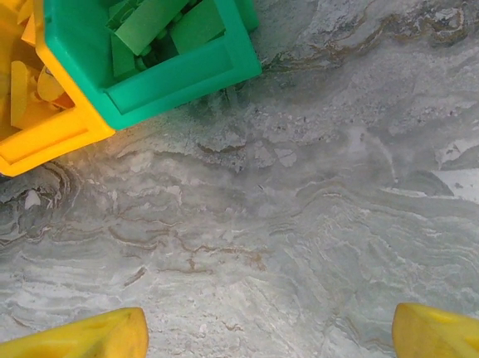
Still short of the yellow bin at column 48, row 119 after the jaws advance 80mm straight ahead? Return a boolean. True
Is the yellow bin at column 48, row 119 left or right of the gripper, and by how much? About 166mm to the left.
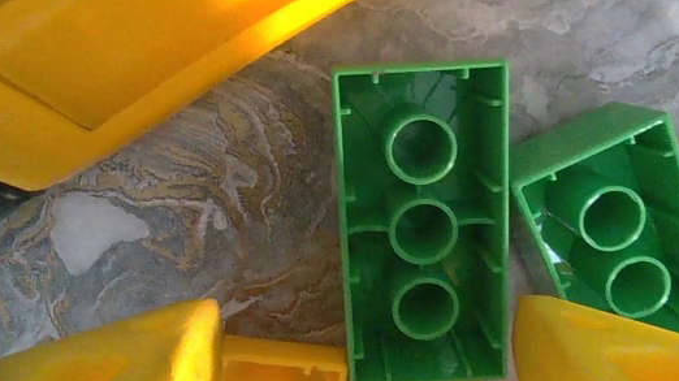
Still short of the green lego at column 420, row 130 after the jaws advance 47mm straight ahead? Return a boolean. False
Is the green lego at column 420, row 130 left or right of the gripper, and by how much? About 11mm to the right.
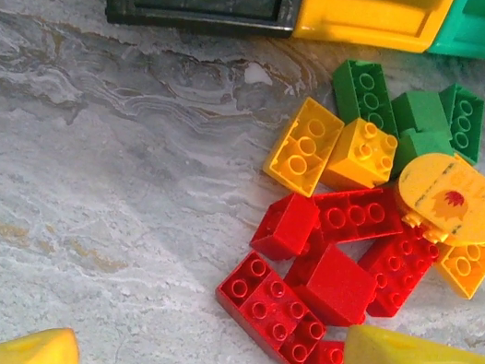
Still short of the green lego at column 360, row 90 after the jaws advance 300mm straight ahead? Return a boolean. False
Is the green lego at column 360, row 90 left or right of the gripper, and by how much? About 110mm to the right.
